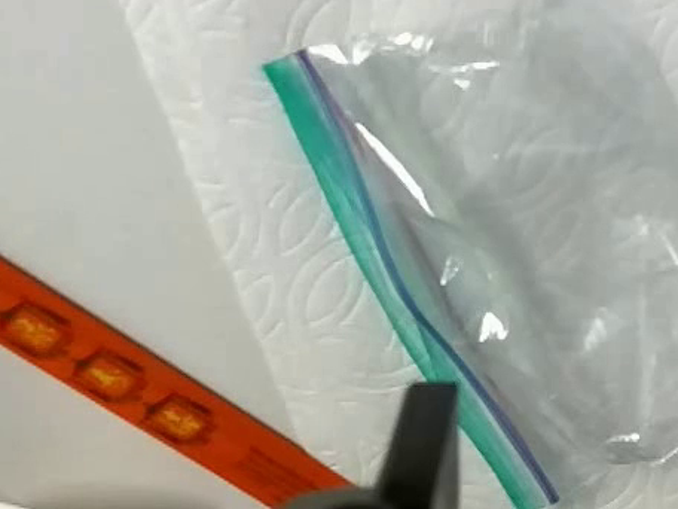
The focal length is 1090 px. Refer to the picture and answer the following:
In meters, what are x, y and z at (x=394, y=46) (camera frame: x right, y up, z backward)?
(0.017, 0.060, -0.321)

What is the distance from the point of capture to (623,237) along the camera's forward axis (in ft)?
1.13

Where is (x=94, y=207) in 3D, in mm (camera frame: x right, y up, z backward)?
(-72, 14, -353)

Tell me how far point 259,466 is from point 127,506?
0.176 ft

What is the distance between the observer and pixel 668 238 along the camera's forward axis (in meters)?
0.34

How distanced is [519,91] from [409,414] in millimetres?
198

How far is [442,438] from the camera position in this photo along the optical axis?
0.453 feet

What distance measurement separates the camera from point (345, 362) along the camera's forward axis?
1.224 feet

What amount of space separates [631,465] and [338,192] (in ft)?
0.50

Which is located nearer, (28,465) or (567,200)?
(567,200)

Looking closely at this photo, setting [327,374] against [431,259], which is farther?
[327,374]

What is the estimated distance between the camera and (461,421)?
36.0 centimetres

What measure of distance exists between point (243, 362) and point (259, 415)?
0.02m

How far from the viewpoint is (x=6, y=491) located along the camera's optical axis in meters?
0.41

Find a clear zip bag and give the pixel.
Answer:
(595, 247)

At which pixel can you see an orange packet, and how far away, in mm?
[60, 332], 369 mm

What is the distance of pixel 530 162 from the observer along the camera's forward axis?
335 mm

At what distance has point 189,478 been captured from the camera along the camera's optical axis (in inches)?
15.84

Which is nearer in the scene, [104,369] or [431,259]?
[431,259]
